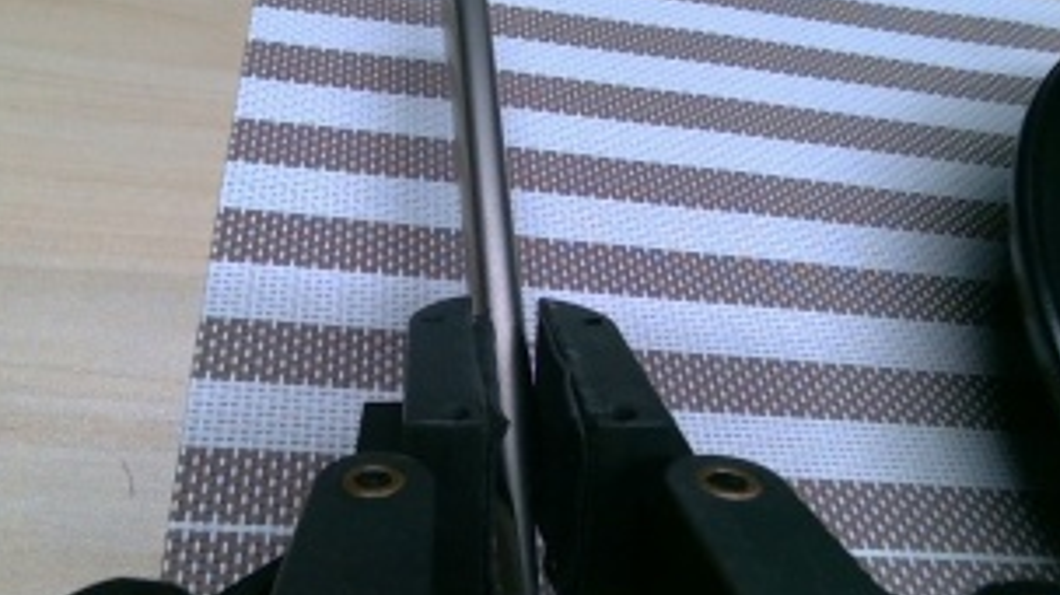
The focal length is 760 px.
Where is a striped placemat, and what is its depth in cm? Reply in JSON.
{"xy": [767, 106], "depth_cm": 17.3}
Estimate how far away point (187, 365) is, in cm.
12.1
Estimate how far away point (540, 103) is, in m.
0.162
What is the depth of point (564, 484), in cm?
8.4
